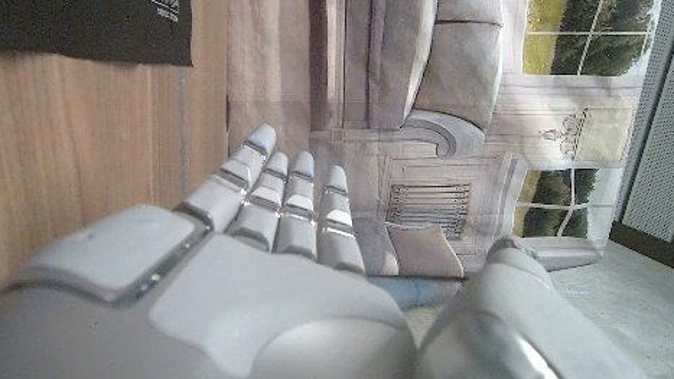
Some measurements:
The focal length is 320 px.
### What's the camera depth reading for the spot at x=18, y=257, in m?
0.156

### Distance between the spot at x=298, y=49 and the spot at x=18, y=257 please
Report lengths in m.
0.542

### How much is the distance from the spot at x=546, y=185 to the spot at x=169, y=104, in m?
0.782

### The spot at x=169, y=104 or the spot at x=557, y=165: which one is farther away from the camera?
spot at x=557, y=165

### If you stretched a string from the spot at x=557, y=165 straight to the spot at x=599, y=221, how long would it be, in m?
0.196

